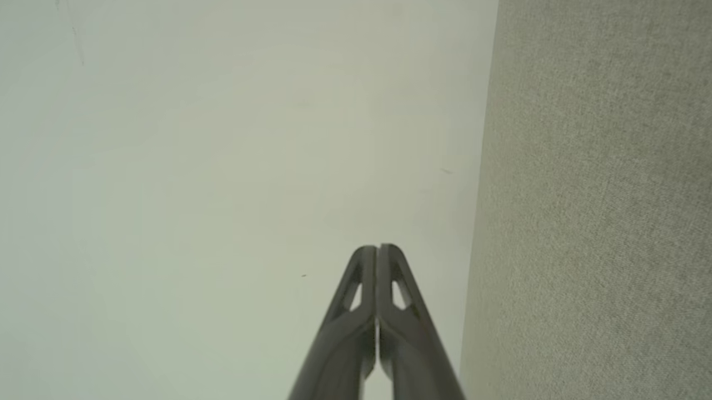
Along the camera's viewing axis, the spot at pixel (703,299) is 138 millimeters out.
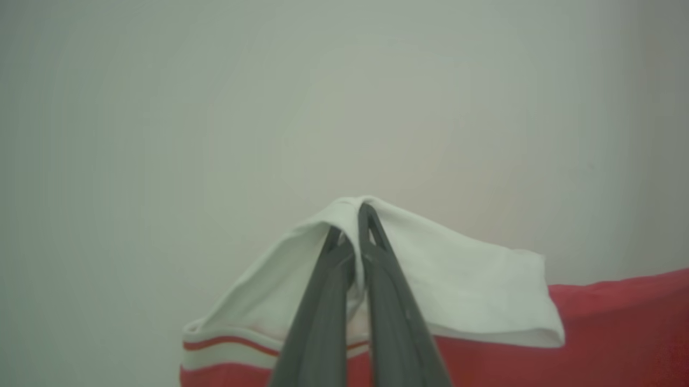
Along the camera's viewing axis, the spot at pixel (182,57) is 247 millimeters out.
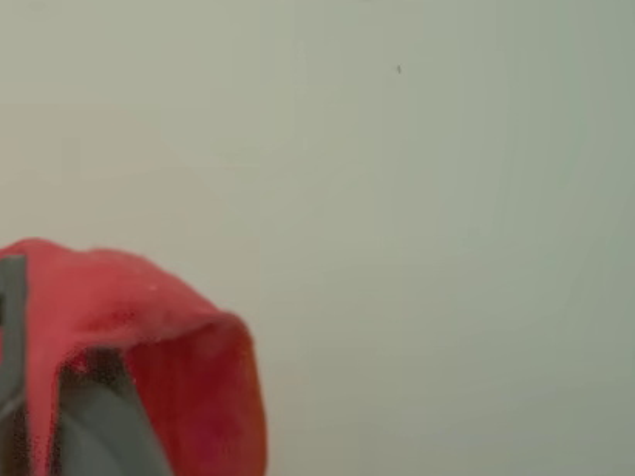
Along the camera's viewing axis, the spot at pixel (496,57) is 270 millimeters out.
